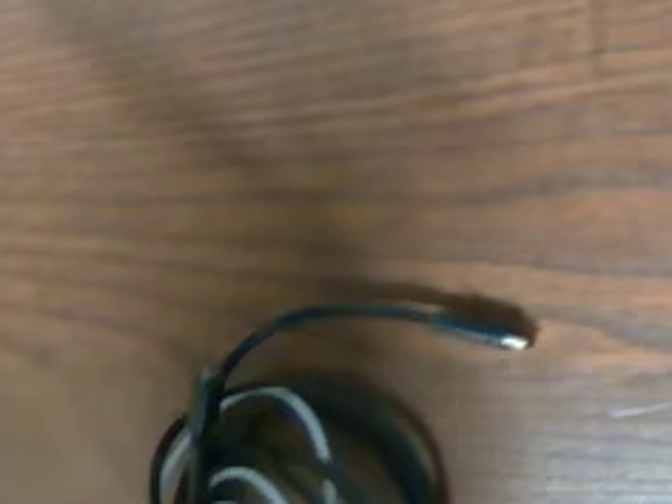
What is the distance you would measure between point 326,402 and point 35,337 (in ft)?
0.504

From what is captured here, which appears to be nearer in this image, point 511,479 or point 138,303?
point 511,479

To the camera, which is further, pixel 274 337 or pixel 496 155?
pixel 274 337

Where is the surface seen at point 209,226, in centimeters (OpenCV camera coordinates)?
(-4.5, -0.9, 35.1)

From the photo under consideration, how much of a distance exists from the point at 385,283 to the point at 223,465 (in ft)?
0.296

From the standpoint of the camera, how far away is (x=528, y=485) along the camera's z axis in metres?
0.271

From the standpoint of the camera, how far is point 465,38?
29.0 cm

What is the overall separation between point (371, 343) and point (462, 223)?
2.02 inches

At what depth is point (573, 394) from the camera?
264 mm

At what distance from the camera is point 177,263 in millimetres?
360

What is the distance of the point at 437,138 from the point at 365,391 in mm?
86

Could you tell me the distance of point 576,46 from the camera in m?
0.267

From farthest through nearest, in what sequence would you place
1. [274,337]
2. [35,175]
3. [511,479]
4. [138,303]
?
[35,175] > [138,303] > [274,337] > [511,479]

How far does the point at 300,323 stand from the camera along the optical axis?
32.5cm

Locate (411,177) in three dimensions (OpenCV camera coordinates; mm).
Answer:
(25, -24, 299)

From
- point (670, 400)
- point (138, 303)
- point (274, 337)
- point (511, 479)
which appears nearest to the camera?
point (670, 400)

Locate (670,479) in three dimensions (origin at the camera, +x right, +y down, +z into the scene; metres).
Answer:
(0.093, 0.063, 0.246)

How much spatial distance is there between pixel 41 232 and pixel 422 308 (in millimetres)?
189

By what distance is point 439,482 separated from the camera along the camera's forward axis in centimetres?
29.0

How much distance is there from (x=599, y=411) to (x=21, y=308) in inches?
10.31

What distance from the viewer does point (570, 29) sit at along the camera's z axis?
0.881ft

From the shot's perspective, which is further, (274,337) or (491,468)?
(274,337)

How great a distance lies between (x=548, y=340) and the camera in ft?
0.884
